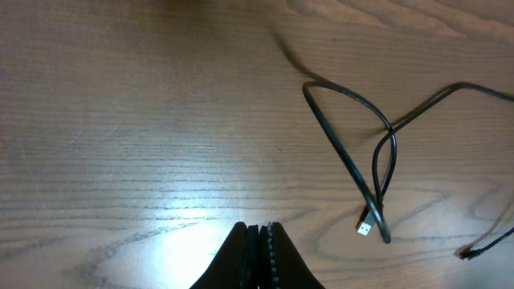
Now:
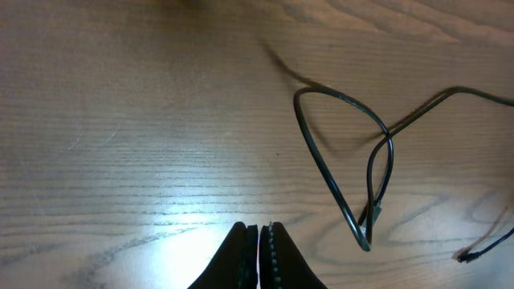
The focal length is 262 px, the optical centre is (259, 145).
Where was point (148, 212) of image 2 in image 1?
[149, 206]
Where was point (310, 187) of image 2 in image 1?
[312, 183]
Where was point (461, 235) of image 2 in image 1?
[463, 232]
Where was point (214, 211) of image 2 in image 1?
[216, 206]
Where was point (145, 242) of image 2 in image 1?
[147, 236]
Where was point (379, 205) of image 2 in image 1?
[382, 202]
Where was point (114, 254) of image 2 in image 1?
[116, 248]
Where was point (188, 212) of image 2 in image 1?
[190, 207]
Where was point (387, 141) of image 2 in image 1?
[390, 137]
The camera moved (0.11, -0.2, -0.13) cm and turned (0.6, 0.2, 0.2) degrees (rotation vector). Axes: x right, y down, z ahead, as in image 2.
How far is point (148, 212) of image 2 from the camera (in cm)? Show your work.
Same point in image 1: (149, 206)
Lens distortion: small
Corrected for the turn = (149, 206) rotated by (-0.6, -0.2, -0.2) degrees = (148, 209)
Shift in y = 209 − 212 = -3 px, too small to triangulate
Depth ≈ 21.7 cm
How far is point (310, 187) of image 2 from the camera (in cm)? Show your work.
Same point in image 1: (312, 183)
Lens distortion: small
Corrected for the turn = (312, 183) rotated by (-0.6, -0.2, -0.2) degrees = (311, 186)
Shift in x = 311 − 310 = 1 px, too small to triangulate
Depth ≈ 26.1 cm
